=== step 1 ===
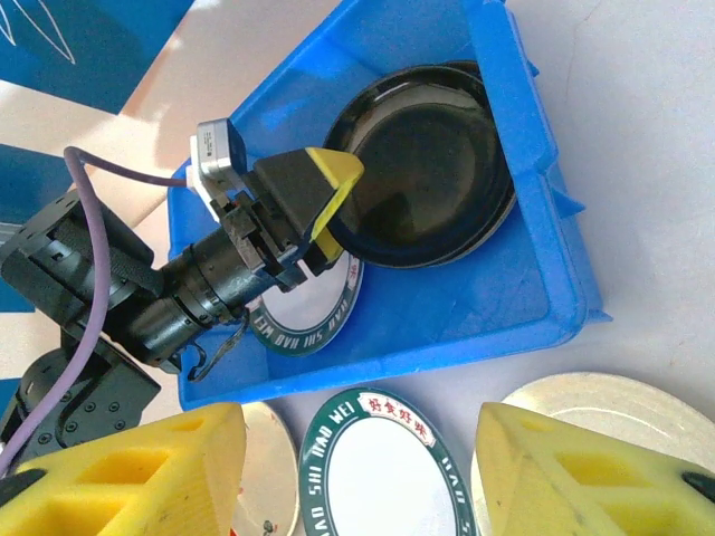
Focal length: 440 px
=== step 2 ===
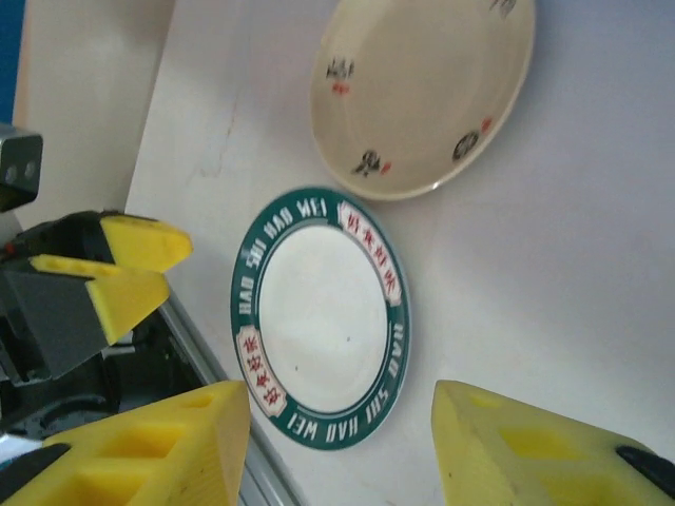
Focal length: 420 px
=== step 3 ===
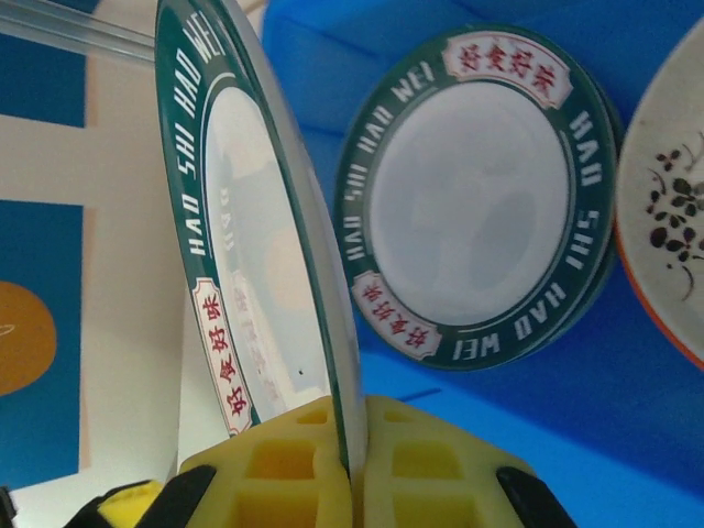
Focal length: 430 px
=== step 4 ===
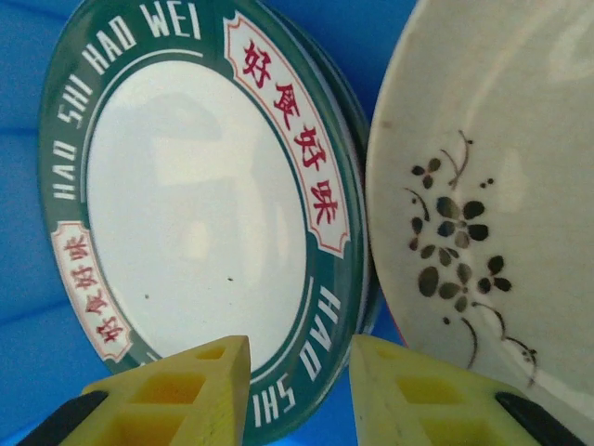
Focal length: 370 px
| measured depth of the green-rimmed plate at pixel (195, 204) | 6in |
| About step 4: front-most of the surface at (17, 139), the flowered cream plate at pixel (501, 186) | the flowered cream plate at pixel (501, 186) |
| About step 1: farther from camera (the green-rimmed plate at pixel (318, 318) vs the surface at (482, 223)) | the green-rimmed plate at pixel (318, 318) |
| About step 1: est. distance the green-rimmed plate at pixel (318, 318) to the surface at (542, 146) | 10in |
